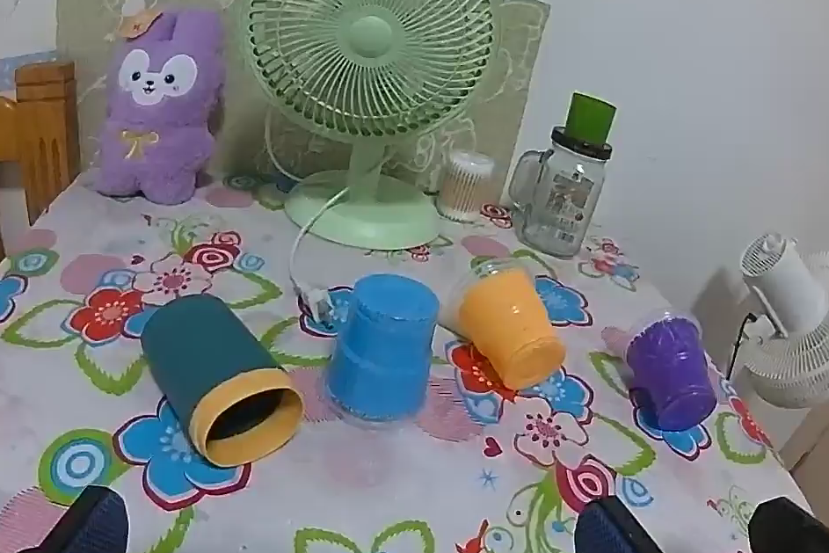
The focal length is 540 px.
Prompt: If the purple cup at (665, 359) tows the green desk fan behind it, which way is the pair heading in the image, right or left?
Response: right

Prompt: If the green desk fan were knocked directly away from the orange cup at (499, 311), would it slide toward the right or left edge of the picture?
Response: left

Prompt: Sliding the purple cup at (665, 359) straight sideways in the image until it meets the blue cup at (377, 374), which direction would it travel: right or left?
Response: left

